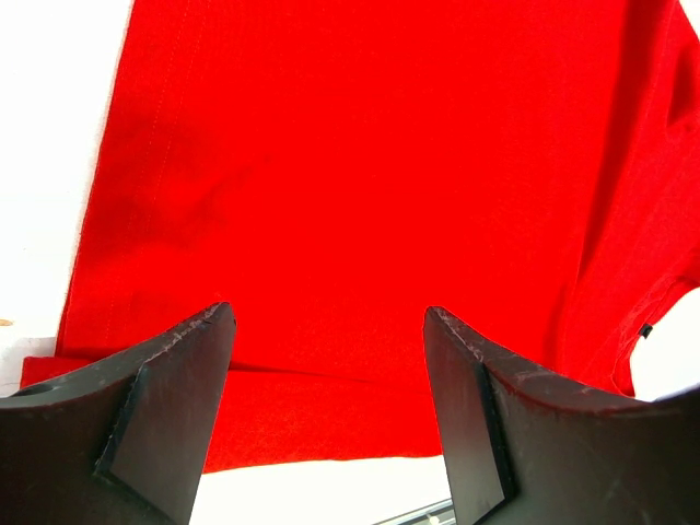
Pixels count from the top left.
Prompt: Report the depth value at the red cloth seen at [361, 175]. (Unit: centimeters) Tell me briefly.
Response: It's about 20.9 cm away.

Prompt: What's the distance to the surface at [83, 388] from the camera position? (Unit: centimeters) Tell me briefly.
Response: That's 7.6 cm.

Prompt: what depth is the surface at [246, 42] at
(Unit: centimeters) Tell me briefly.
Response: The camera is 15.6 cm from the surface at [246, 42].

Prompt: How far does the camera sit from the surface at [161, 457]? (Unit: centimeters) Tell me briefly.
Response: About 9.5 cm from the camera.

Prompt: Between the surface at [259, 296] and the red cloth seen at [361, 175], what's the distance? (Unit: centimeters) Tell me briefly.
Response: ~7.7 cm

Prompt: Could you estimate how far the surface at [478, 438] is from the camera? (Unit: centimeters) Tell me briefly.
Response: Somewhere near 8.9 cm.

